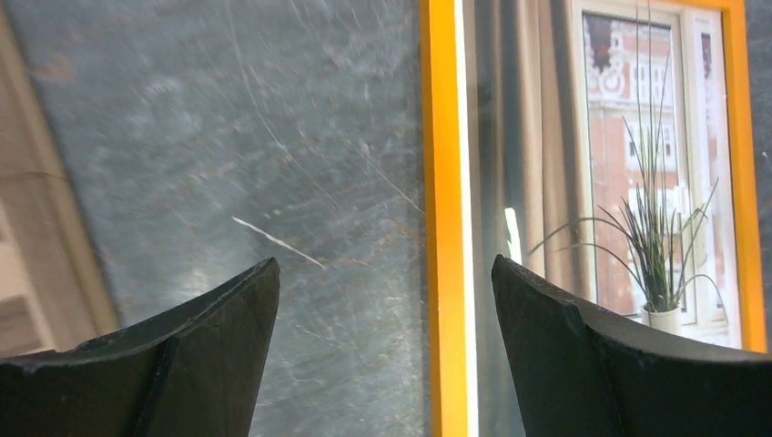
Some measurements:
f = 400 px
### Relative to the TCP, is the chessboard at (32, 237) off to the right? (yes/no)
No

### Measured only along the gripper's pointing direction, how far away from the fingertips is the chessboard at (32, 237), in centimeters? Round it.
That'd be 4 centimeters.

